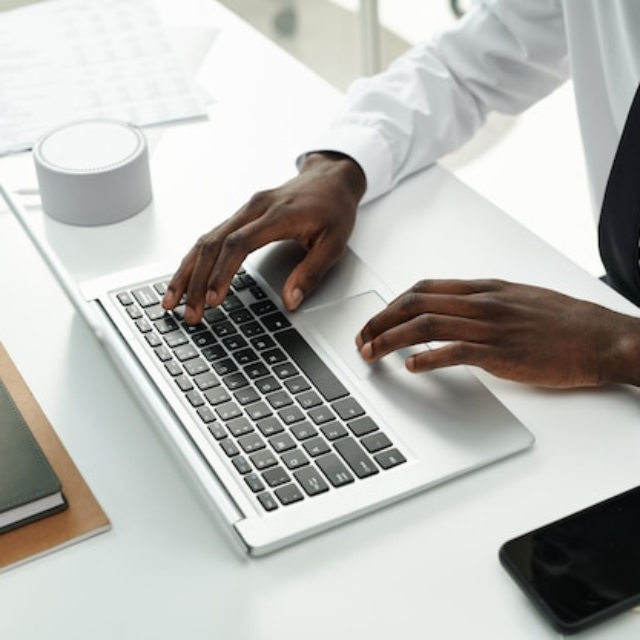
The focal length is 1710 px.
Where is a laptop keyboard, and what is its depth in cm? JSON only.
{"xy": [261, 393], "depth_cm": 113.7}
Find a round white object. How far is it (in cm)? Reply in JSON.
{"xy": [92, 172], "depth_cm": 132.1}
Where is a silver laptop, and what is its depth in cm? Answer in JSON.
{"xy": [286, 392], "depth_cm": 114.0}
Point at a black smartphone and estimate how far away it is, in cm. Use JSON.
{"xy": [637, 547], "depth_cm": 103.0}
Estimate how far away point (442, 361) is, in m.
1.158
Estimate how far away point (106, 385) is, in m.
1.178
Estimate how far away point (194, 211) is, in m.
1.378
